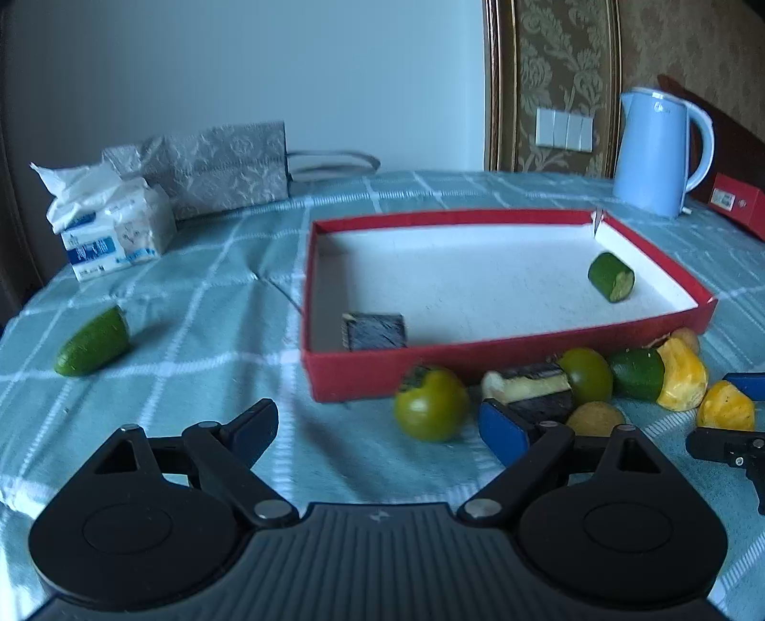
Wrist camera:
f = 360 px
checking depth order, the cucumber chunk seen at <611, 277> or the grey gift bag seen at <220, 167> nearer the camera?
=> It's the cucumber chunk.
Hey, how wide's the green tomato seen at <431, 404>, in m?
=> 0.033 metres or so.
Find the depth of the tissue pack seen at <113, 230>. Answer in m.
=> It's roughly 0.314 metres from the lens.
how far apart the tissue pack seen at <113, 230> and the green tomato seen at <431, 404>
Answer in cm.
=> 38.8 centimetres
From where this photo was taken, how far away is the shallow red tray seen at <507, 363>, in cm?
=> That's 17.6 centimetres.
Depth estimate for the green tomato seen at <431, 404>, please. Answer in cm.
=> Its depth is about 14.7 centimetres.
